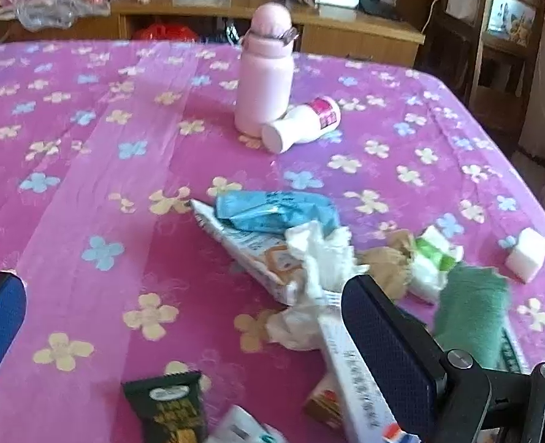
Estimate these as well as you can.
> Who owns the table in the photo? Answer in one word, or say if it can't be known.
Unknown
> how far away is the pink flowered tablecloth at (x=5, y=143) from the camera in this shot
398 mm
> In the actual world, the green cloth at (x=471, y=308) is how far from the pink bottle at (x=266, y=69)?
338 mm
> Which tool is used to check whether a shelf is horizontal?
A spirit level
> What's farther from the viewpoint: the spot at pixel (x=284, y=150) or the dark snack packet at (x=171, y=437)?
The spot at pixel (x=284, y=150)
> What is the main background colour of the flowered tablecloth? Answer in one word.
Purple
> How far does the camera sit from the blue packet at (x=269, y=210)?
322 mm
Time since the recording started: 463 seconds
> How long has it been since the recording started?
463 seconds
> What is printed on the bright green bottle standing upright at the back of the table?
The bottle standing upright at the back is pink, not bright green.
